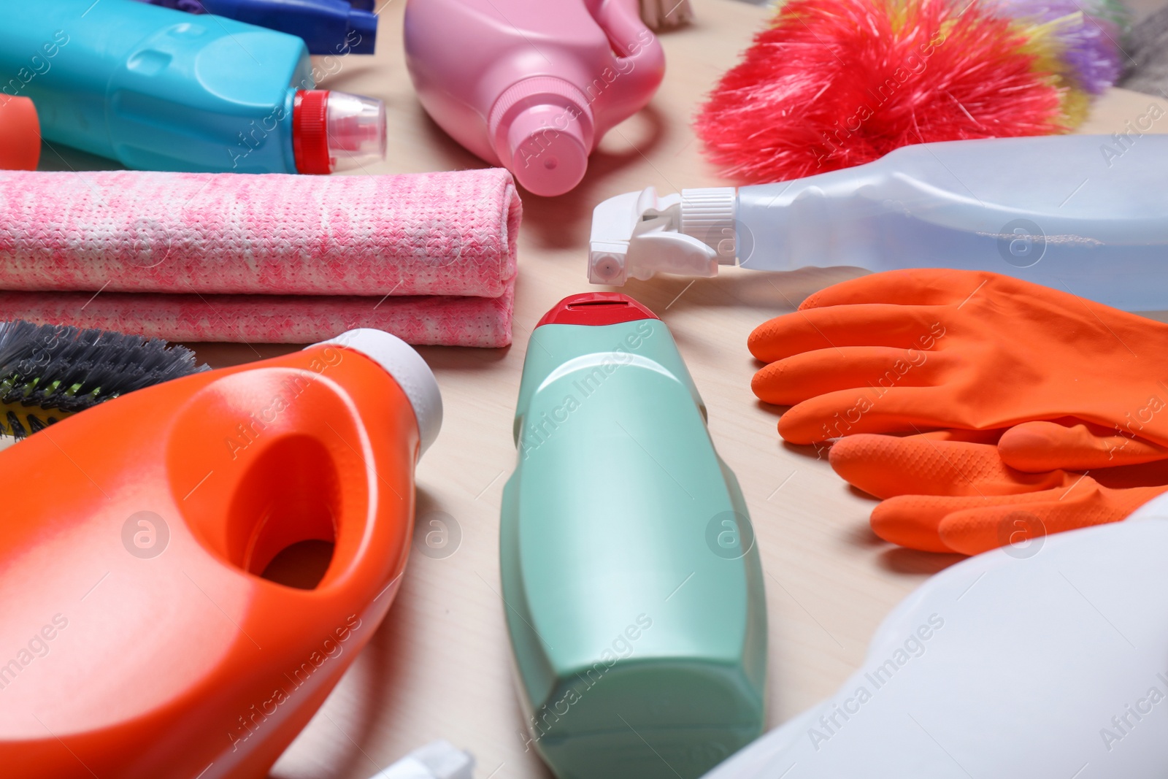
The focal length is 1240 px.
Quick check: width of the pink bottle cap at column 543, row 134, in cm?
5.7cm
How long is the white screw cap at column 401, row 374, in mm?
59mm
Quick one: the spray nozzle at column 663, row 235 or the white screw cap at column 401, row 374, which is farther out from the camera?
The spray nozzle
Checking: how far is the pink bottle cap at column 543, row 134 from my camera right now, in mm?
689mm
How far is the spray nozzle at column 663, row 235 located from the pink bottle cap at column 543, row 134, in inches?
3.4in
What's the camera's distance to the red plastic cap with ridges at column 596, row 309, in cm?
60.8cm
